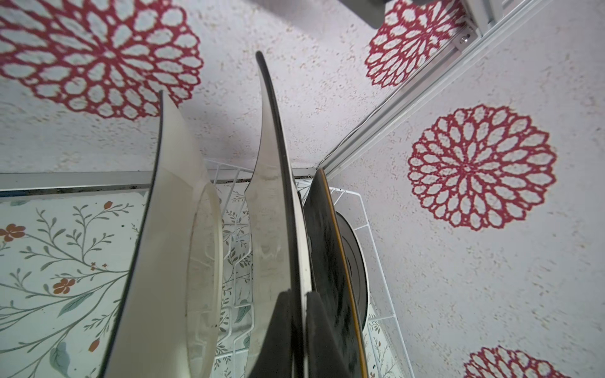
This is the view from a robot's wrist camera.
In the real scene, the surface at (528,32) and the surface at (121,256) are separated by 25.6 inches, point to point.
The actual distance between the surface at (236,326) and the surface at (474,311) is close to 16.7 inches.
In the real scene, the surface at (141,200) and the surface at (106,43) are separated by 7.5 inches, point to point.
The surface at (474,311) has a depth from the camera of 15.4 inches.
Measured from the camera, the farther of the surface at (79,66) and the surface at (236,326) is the surface at (236,326).
